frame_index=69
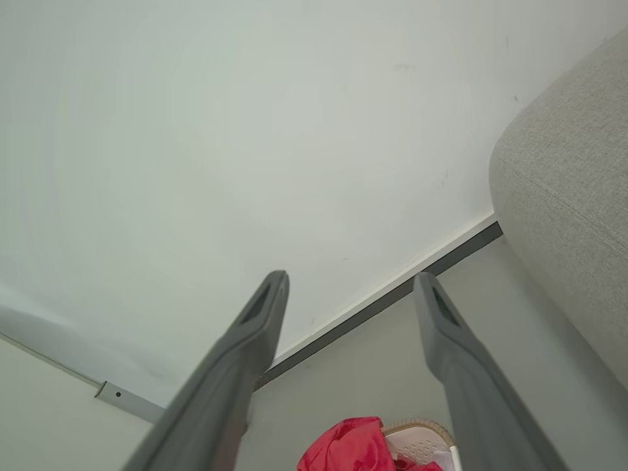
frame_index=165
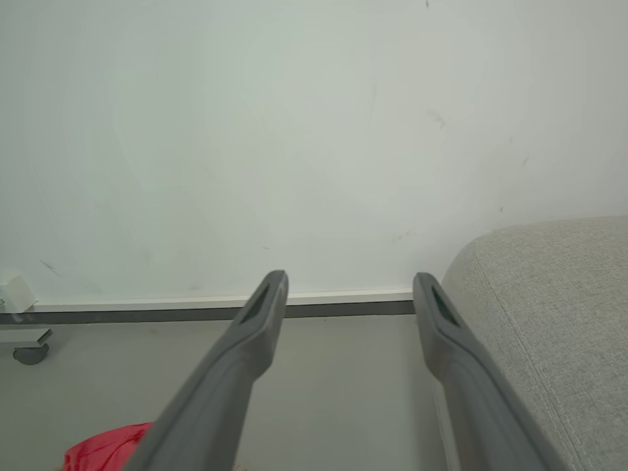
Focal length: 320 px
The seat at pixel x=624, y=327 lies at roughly 19 cm from the camera.
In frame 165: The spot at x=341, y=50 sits 51 cm from the camera.
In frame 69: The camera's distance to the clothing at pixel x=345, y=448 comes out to 44 cm.
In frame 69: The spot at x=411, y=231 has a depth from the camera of 73 cm.
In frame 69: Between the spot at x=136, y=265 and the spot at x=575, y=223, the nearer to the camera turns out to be the spot at x=575, y=223.
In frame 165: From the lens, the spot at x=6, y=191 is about 74 cm away.
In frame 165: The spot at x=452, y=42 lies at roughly 48 cm from the camera.
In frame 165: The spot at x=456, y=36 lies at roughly 48 cm from the camera.
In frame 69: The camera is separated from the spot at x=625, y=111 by 23 cm.
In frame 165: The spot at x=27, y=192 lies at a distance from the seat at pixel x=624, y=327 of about 100 cm.
